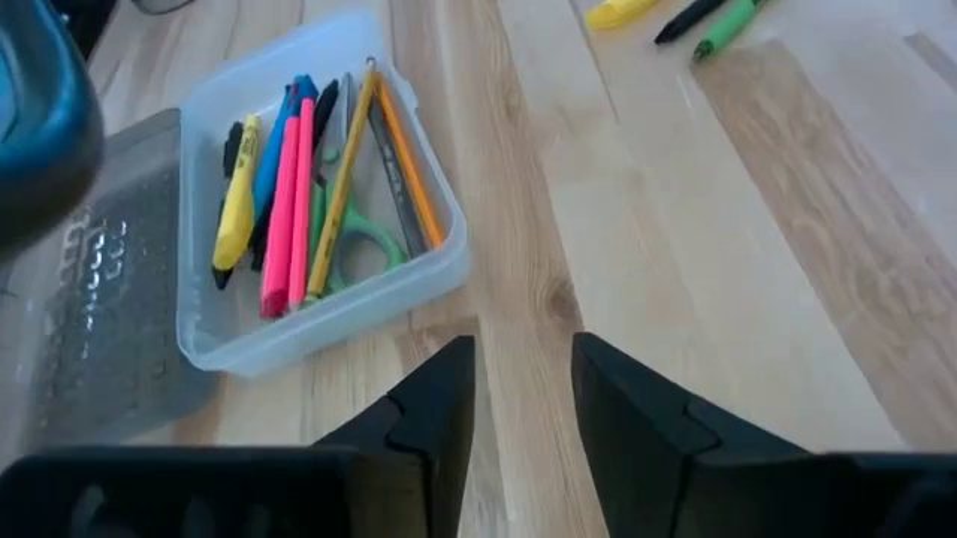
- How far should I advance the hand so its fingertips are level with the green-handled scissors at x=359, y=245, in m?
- 0.136 metres
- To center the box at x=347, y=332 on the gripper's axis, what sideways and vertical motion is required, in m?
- left 0.070 metres and down 0.043 metres
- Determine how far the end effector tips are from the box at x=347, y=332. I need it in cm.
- 12.7 centimetres
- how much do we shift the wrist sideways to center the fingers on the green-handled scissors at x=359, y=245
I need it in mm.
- left 72 millimetres
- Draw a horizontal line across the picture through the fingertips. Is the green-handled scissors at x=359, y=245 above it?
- yes
